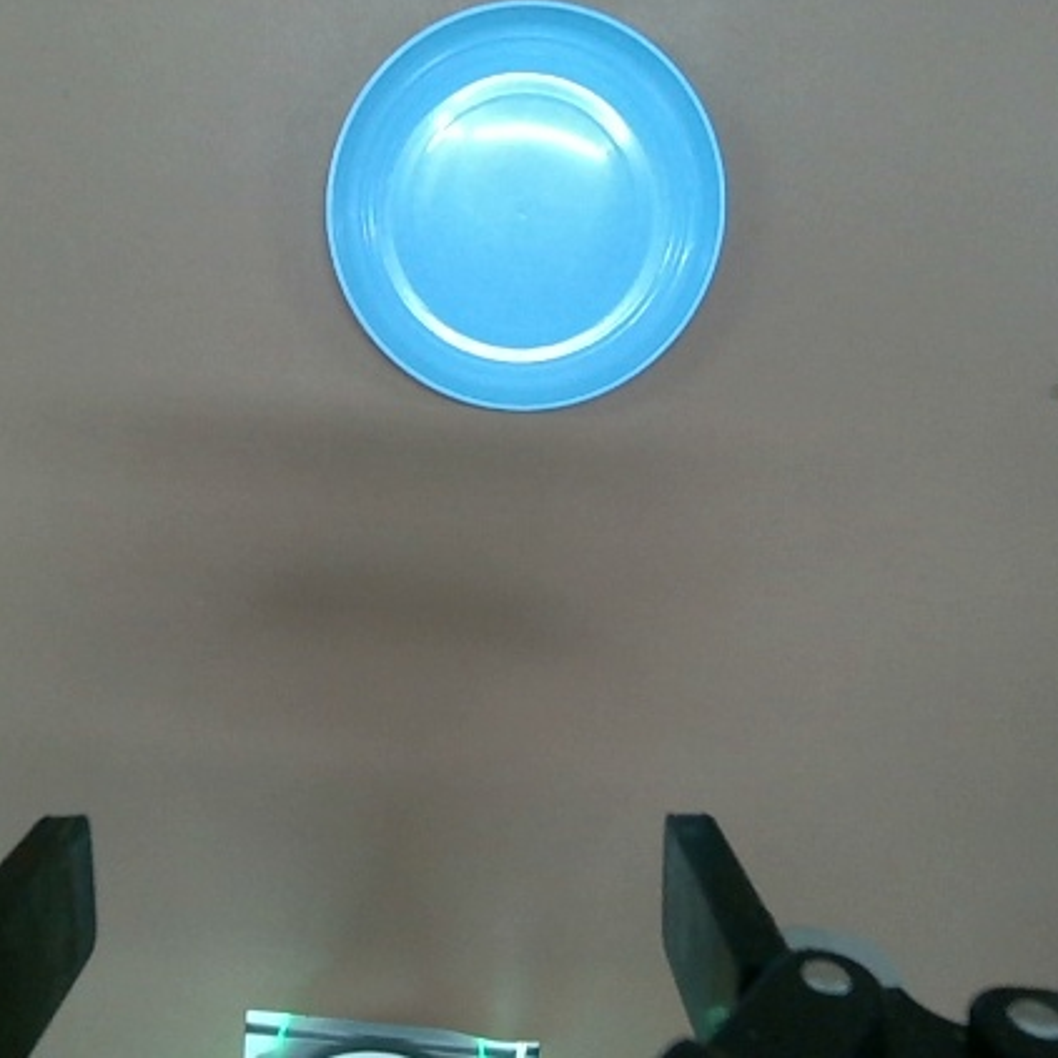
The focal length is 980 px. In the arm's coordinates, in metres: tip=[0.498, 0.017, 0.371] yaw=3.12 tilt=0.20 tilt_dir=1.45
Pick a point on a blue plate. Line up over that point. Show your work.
Blue plate: pixel (525, 206)
Where the gripper would land: (434, 394)
Error right in the image ~ 0.047 m
Error up in the image ~ 0.093 m
Image right, in the arm's axes = (cos(yaw), sin(yaw)) = (cos(3.12), sin(3.12)) = (-1.000, 0.022)
Image up, in the arm's axes = (-sin(yaw), cos(yaw)) = (-0.022, -1.000)
Move = error right * image right + error up * image up = 0.047 * (-1.000, 0.022) + 0.093 * (-0.022, -1.000) = (-0.049, -0.092) m
Goal = tip + move = (0.498, 0.017) + (-0.049, -0.092) = (0.449, -0.075) m
Distance to move = sqrt((-0.049)**2 + (-0.092)**2) = 0.104 m
Lined up before the move (within 0.02 m)? 0.104 >= 0.02, so no
